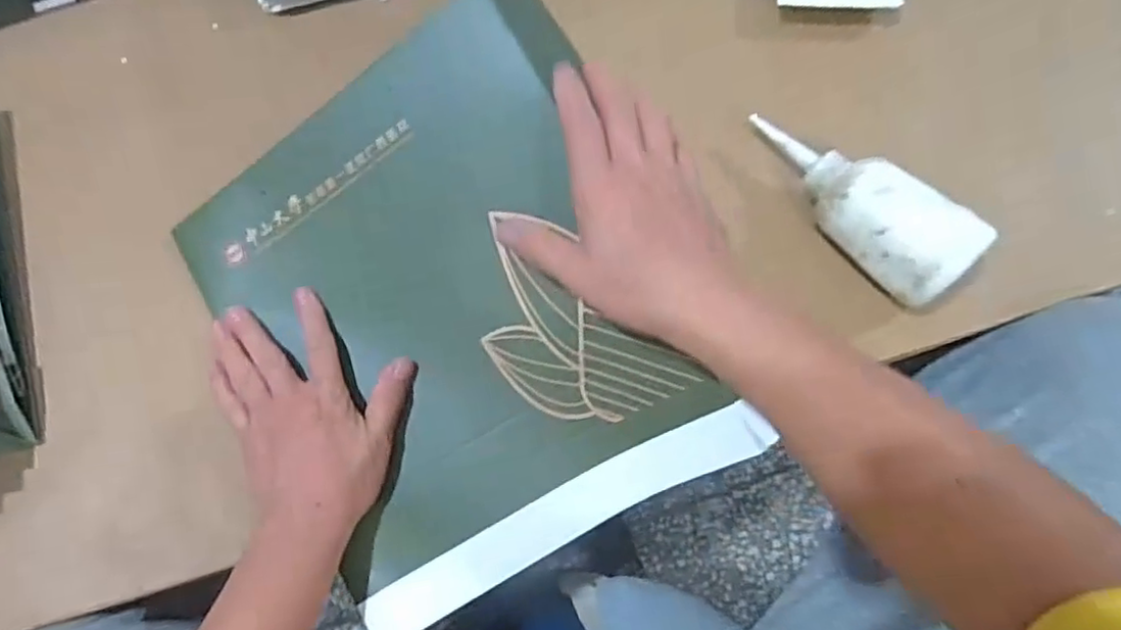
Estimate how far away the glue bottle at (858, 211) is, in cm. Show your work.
Edges: (750, 114), (963, 279)
Actual size ~ 17.7 cm
Apparent size = sqrt((963 - 750)**2 + (279 - 114)**2) = 269 px
Focal length ~ 670 px
Distance = focal length * actual size / apparent size = 670 * 17.7 / 269 = 44.1 cm
